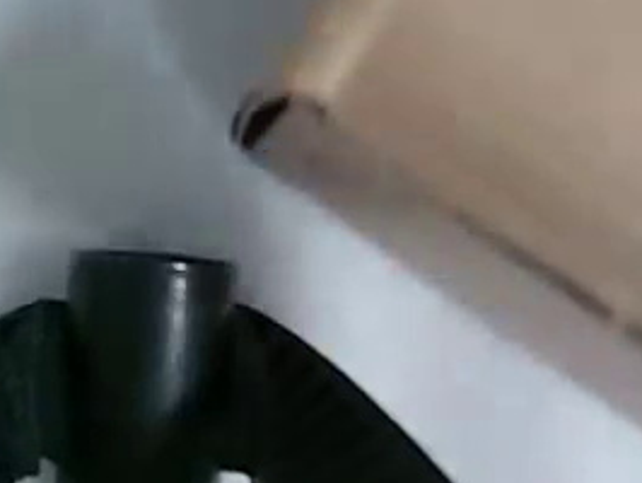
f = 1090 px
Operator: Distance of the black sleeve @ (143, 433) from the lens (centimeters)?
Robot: Roughly 11.4 cm from the viewpoint.
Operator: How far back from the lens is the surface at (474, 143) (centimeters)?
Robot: That's 12.1 cm.
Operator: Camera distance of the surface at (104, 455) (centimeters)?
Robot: It's 11.4 cm away.
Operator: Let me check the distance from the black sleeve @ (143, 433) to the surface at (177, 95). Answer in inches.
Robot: Just about 1.5 in.
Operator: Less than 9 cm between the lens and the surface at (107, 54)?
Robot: nope
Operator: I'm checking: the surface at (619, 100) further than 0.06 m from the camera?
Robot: yep
